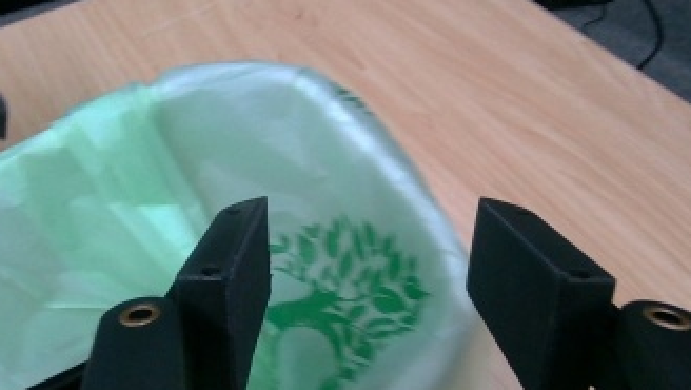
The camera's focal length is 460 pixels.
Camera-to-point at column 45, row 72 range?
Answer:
About 15.0 in from the camera.
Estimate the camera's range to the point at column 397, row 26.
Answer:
Estimated at 17.0 in.
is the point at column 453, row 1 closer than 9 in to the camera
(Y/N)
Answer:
N.
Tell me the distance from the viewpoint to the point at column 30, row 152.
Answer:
6.8 in or so.
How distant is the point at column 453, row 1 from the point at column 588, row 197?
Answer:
Roughly 9.4 in.
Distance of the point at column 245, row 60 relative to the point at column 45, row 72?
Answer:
Somewhere around 6.7 in.
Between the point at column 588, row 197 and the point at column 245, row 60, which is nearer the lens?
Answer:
It looks like the point at column 588, row 197 is nearer.
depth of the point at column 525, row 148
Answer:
It's about 13.9 in away.
